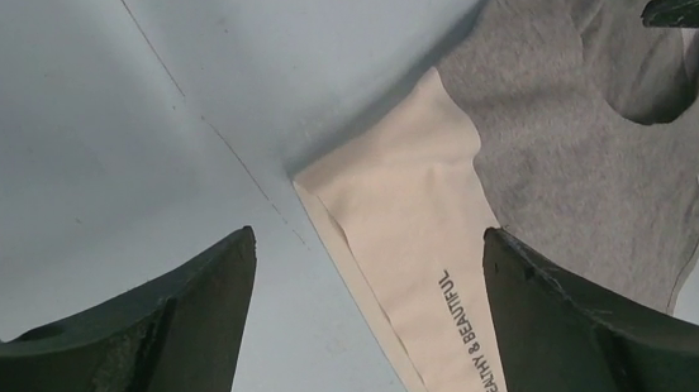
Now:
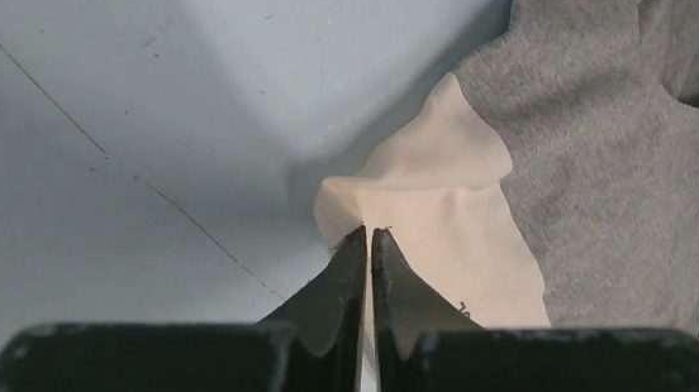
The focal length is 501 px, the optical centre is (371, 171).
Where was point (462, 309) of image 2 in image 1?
[446, 277]
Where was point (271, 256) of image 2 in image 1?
[294, 198]
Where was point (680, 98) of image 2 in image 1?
[623, 114]
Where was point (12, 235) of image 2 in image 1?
[114, 149]
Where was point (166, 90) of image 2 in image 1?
[230, 55]
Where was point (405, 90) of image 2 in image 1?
[400, 78]
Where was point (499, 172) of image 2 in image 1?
[470, 149]
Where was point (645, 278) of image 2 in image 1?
[608, 279]
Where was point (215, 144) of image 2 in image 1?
[260, 101]
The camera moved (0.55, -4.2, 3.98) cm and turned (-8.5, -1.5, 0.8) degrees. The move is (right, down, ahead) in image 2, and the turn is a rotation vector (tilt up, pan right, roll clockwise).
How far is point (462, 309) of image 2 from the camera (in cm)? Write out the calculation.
Same point in image 1: (446, 277)
Lens distortion: small
With the camera's turn undone = (446, 277) rotated by (8.5, 1.5, -0.8) degrees = (459, 200)
Parallax in y = 200 - 309 = -109 px
Pixels from centre = 200 - 171 = 29 px
Depth = (focal length × move down - pixels from centre × move ahead) / parallax = (501 × (-4.2) - 29 × 3.98) / (-109) = (-2104.2 - 115.42) / (-109) = -2219.62 / (-109) = 20.4 cm
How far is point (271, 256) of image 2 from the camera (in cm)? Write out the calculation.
Same point in image 1: (294, 198)
Lens distortion: small
With the camera's turn undone = (294, 198) rotated by (8.5, 1.5, -0.8) degrees = (307, 125)
Parallax in y = 125 - 256 = -131 px
Pixels from centre = 125 - 171 = -46 px
Depth = (focal length × move down - pixels from centre × move ahead) / parallax = (501 × (-4.2) - (-46) × 3.98) / (-131) = (-2104.2 - (-183.08)) / (-131) = -1921.12 / (-131) = 14.7 cm
